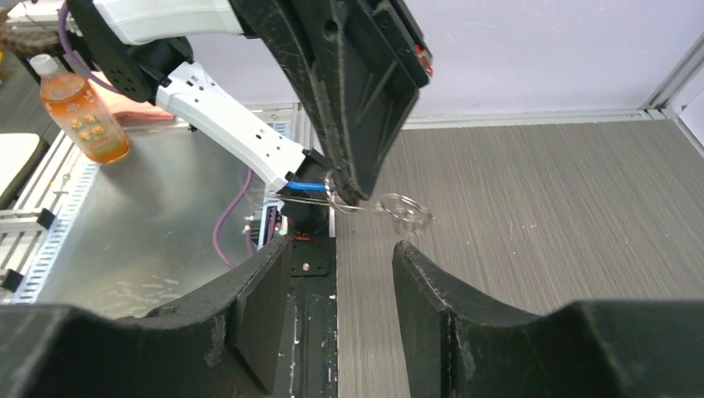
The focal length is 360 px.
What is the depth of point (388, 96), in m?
0.204
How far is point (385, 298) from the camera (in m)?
0.538
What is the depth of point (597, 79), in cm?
75.3
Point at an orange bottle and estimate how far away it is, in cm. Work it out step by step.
Location: (84, 112)
Opposite edges: (56, 123), (97, 93)
Span in the image = sqrt((97 - 56)**2 + (123 - 93)**2) = 51 px
Actual span ~ 8.3 cm
Depth = focal length * actual span / span in the image = 360 * 8.3 / 51 = 58.6 cm
